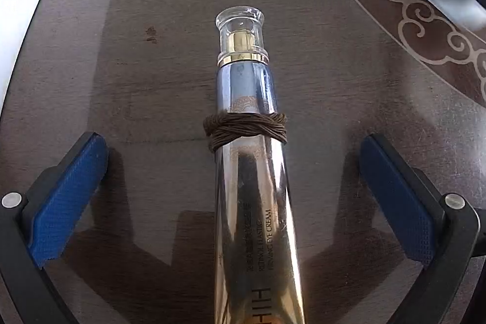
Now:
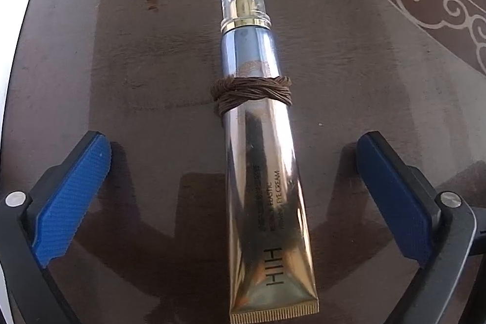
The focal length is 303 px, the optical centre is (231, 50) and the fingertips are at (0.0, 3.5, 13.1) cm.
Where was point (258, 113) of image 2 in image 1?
[251, 150]
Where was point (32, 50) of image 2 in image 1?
[30, 72]
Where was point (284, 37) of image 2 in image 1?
[282, 73]
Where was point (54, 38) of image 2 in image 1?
[52, 62]
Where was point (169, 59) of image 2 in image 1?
[164, 91]
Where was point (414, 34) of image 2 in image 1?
[416, 71]
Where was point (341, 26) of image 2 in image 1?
[341, 63]
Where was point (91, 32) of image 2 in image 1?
[89, 59]
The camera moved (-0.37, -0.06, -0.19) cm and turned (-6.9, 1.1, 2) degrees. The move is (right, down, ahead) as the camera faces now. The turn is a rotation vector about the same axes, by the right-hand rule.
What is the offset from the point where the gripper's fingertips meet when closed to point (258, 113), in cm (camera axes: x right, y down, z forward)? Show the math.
Match in image 1: (251, 150)
Lens distortion: small
With the camera's turn undone = (251, 150) rotated by (6.9, -1.1, -2) degrees = (247, 110)
Disparity in x = 247 − 258 = -11 px
Pixels from centre = 247 − 231 = 16 px
Depth = (focal length × move right − pixels from centre × move ahead) ÷ disparity = (303 × (-0.37) − 16 × (-0.19)) ÷ (-11) = (-112.11 − (-3.04)) ÷ (-11) = -109.07 ÷ (-11) = 9.9 cm
Right of the camera = (x − centre x) × depth ÷ focal length = (258 − 231) × 9.9 ÷ 303 = 0.9 cm
Down from the camera = (y − centre y) × depth ÷ focal length = (113 − 50) × 9.9 ÷ 303 = 2.1 cm
From the fingertips = (right, down, depth) − fingertips = (0.9, 2.1, 9.9) − (0.0, 3.5, 13.1) = (0.9, -1.4, -3.2) cm
Between the fingers? no
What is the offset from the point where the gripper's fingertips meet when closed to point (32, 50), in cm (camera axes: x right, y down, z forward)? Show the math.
Match in image 1: (30, 72)
Lens distortion: too large to triangulate
Depth ≈ 13.9 cm
Right of the camera ≈ -10.8 cm
Down from the camera ≈ 0.0 cm
From the fingertips = (right, down, depth) − fingertips = (-10.8, 0.0, 13.9) − (0.0, 3.5, 13.1) = (-10.8, -3.5, 0.8) cm
Between the fingers? no
